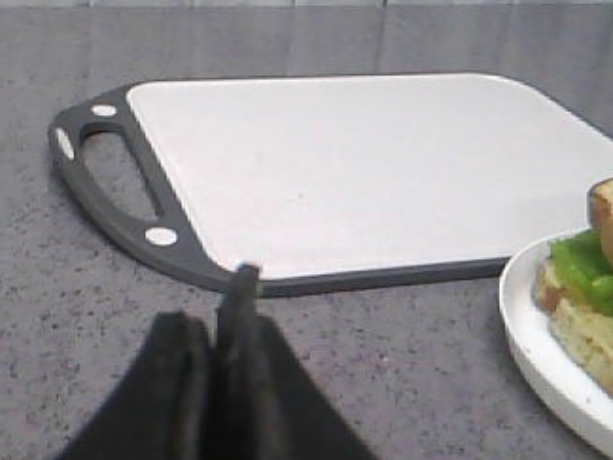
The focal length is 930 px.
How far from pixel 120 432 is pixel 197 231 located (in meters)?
0.36

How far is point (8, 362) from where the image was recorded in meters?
0.36

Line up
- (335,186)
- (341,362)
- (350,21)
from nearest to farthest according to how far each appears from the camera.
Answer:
(341,362)
(335,186)
(350,21)

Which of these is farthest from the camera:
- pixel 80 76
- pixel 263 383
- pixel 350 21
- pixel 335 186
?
pixel 350 21

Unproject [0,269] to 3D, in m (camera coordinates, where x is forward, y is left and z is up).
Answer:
(0.412, 0.138, -0.018)

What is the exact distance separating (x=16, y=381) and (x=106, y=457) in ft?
0.94

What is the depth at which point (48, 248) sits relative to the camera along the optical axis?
43.2 centimetres

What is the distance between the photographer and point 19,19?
0.70m

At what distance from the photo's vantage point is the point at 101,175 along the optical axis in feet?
1.64

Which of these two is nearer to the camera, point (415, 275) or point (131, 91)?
point (415, 275)

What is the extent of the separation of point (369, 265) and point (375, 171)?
0.341 feet

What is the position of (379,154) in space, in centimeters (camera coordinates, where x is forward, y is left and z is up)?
(55.8, -4.3, 4.5)

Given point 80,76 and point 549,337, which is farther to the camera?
point 80,76

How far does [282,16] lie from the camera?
79.3 cm

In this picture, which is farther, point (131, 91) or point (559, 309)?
point (131, 91)

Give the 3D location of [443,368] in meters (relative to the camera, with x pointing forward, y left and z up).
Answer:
(0.398, -0.056, -0.057)

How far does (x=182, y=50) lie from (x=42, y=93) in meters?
0.14

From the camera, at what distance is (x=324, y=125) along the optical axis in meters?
0.58

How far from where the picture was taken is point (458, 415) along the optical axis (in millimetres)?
373

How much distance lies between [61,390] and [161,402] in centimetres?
27.0

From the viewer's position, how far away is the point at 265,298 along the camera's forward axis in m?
0.42

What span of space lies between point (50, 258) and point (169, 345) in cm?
33.0

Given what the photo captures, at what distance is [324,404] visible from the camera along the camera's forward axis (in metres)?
0.10
